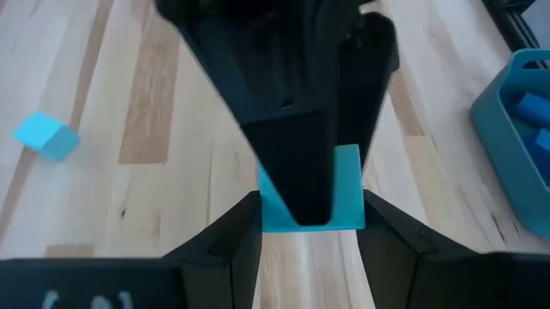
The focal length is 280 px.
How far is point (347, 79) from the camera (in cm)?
12.6
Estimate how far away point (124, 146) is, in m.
0.283
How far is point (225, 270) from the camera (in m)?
0.060
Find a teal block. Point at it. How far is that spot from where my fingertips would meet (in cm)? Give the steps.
Where the fingertips would meet: at (307, 202), depth ≈ 10.9 cm
Teal block: at (45, 134), depth ≈ 24.7 cm
Ahead = object depth − fingertip depth = 24.7 − 10.9 = 13.8 cm
Right of the fingertips ≈ -22.2 cm
Down from the fingertips ≈ -3.8 cm
Distance = √(ahead² + right² + down²) = √(13.8² + (-22.2)² + (-3.8)²) = 26.4 cm
